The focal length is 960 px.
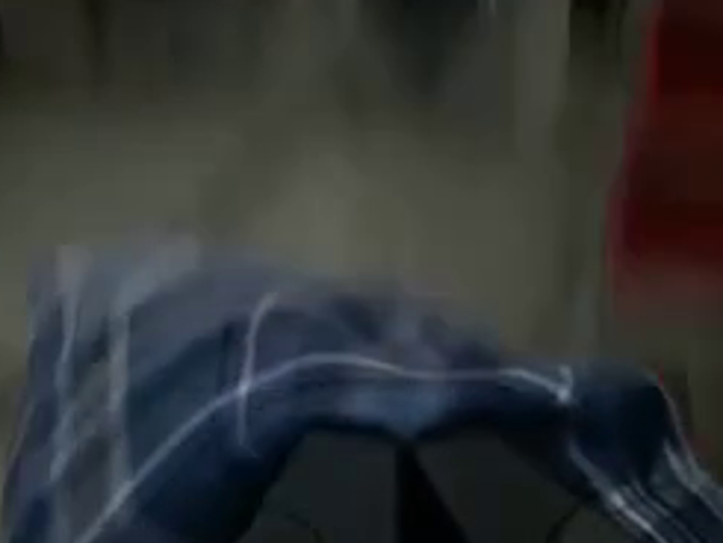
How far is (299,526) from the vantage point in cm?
7.1

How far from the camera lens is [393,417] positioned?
3.77 inches

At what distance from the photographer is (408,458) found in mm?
88

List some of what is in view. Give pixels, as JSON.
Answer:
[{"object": "plaid shirt", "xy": [252, 391]}]

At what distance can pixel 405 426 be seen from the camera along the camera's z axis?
0.307 ft
